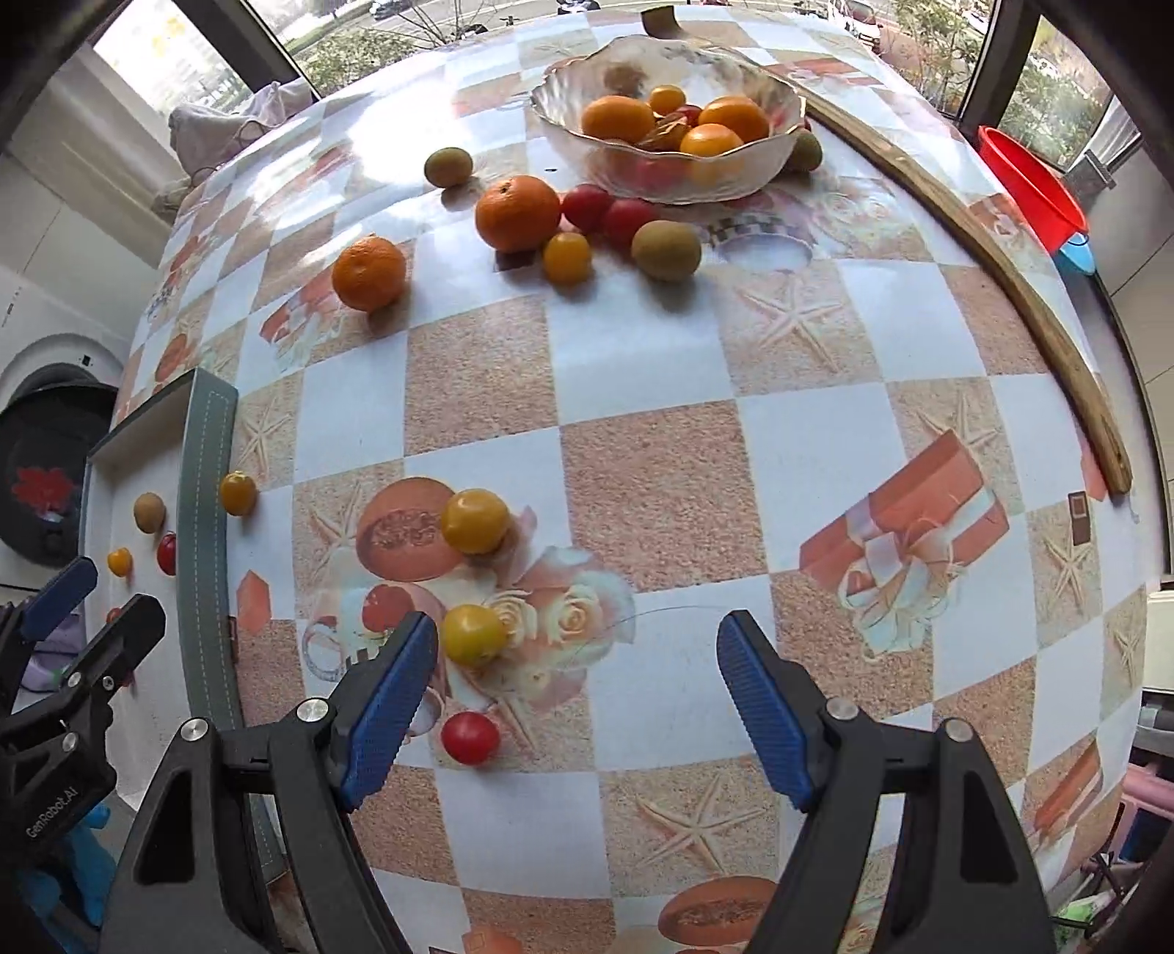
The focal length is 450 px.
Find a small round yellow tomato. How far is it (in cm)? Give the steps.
Location: (473, 635)
Opposite edges: (456, 606), (487, 662)
Size in the image = √((487 − 456)² + (662 − 606)²) = 64 px
Physical size ≈ 2.1 cm
Depth = focal length × physical size / size in the image = 450 × 2.1 / 64 = 14.8 cm
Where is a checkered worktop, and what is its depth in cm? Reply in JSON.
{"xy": [660, 478], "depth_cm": 15.5}
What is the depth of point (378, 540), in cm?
17.1
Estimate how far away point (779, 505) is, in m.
0.14
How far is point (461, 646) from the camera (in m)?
0.14
